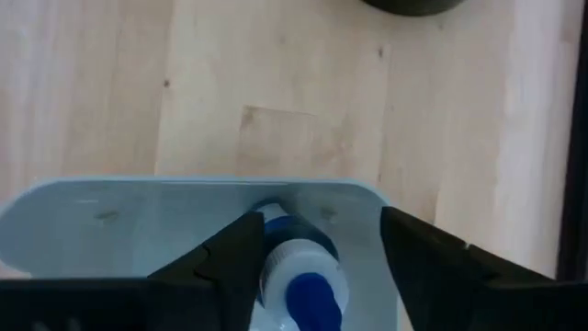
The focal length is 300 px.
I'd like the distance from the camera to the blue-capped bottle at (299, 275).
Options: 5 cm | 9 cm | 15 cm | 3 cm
9 cm
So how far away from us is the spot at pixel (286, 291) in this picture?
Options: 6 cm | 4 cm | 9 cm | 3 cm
9 cm
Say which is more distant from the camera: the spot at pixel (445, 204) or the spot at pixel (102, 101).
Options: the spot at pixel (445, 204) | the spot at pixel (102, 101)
the spot at pixel (445, 204)
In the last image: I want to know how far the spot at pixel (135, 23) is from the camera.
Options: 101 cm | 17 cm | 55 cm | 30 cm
17 cm
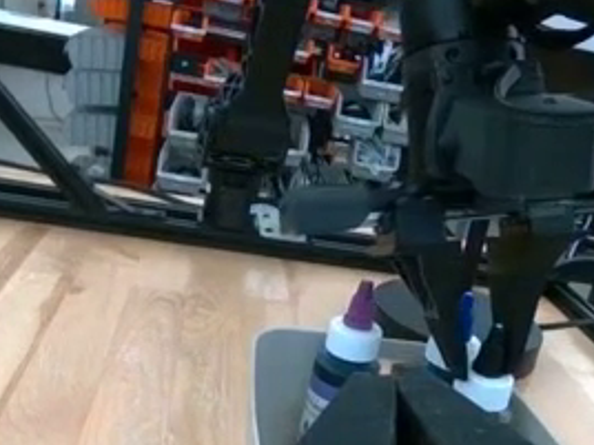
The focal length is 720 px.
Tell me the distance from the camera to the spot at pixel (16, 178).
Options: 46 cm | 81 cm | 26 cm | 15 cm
81 cm
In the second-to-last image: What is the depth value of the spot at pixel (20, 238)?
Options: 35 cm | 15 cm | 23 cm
15 cm
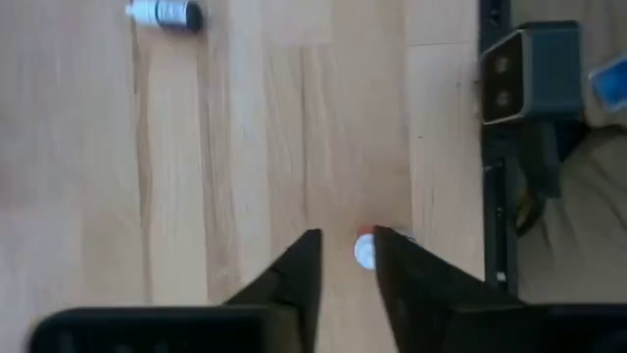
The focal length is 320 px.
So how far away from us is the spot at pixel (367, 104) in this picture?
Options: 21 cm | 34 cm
21 cm
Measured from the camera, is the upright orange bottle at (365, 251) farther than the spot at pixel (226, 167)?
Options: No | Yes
No
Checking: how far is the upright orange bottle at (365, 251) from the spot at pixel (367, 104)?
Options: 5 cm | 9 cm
9 cm
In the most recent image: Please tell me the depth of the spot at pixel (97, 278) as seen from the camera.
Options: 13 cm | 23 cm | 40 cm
23 cm
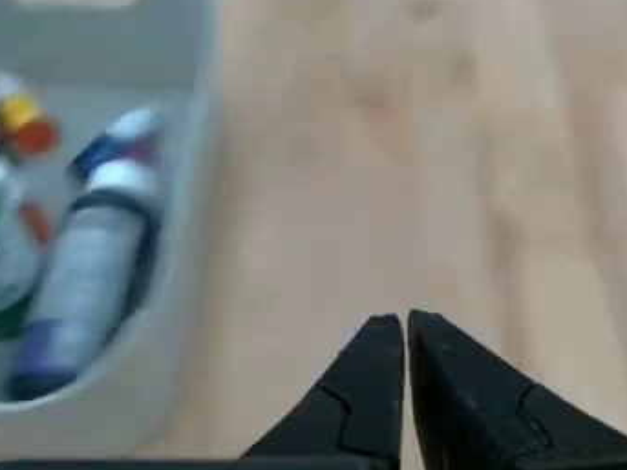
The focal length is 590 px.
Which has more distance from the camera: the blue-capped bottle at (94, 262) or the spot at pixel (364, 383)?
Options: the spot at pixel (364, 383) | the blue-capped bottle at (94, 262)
the blue-capped bottle at (94, 262)
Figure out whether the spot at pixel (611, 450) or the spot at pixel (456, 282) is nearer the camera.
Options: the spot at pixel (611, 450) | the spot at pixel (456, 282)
the spot at pixel (611, 450)
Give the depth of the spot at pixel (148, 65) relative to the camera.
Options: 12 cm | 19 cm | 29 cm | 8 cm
29 cm
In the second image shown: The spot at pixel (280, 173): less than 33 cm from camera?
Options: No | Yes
No
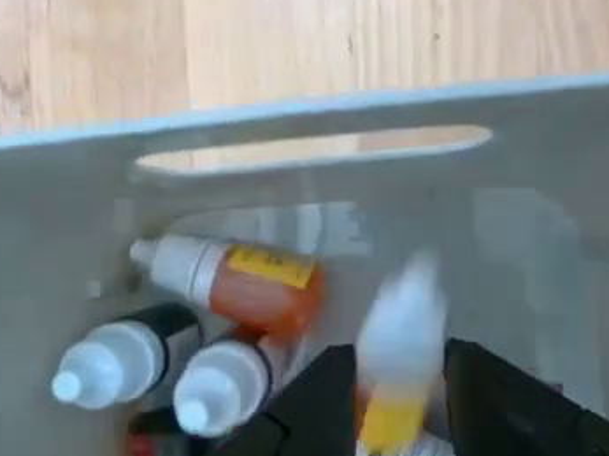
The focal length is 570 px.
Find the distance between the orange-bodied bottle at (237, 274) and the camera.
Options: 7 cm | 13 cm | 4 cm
13 cm
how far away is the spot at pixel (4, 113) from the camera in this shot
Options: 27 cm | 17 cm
17 cm
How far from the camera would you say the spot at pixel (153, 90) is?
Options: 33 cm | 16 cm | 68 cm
16 cm
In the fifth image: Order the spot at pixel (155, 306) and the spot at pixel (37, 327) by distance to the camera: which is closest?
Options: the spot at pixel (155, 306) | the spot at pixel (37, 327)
the spot at pixel (37, 327)
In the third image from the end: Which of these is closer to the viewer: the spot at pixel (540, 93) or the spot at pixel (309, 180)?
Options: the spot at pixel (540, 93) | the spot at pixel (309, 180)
the spot at pixel (540, 93)
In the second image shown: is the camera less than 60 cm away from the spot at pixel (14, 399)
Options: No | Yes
Yes
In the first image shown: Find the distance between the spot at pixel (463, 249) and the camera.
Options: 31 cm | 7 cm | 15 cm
7 cm
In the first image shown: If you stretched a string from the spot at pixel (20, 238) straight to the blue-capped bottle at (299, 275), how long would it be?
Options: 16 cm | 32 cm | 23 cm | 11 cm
16 cm
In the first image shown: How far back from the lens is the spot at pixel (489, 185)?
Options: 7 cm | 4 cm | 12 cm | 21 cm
21 cm
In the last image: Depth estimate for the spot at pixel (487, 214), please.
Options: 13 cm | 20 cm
13 cm
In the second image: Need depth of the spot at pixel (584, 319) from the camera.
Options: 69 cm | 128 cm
69 cm
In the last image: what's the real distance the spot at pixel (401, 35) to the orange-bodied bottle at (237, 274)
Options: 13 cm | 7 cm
7 cm
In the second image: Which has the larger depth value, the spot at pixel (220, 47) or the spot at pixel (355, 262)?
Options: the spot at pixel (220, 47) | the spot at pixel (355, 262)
the spot at pixel (220, 47)
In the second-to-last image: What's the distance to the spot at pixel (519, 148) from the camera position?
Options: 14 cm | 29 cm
29 cm
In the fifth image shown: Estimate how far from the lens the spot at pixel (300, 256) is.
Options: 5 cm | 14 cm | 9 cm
14 cm
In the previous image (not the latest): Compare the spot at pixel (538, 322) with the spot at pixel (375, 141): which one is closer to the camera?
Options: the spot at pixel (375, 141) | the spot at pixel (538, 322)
the spot at pixel (538, 322)
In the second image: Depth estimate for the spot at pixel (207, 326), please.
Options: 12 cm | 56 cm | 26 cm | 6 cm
56 cm
